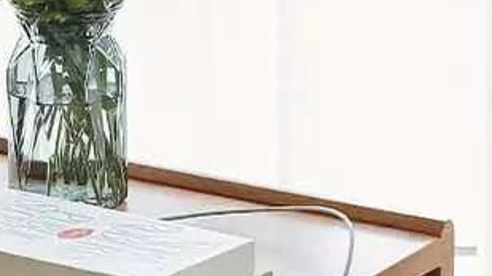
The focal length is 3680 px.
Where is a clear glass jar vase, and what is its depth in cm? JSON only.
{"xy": [69, 109], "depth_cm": 252.8}
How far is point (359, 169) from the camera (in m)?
3.218
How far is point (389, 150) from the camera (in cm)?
320.8
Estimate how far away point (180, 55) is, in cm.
318.3
